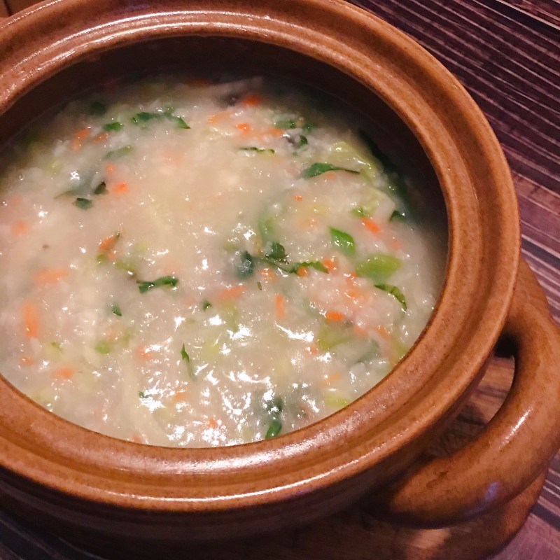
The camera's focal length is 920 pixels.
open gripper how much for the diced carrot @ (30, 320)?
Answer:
0.6 cm
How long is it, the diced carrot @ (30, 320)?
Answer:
1.3 cm
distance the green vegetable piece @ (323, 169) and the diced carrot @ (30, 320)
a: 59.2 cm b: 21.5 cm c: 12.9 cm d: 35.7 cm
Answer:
c: 12.9 cm
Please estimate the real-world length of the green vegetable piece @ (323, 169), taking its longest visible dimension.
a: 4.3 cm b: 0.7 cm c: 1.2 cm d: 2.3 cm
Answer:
d: 2.3 cm
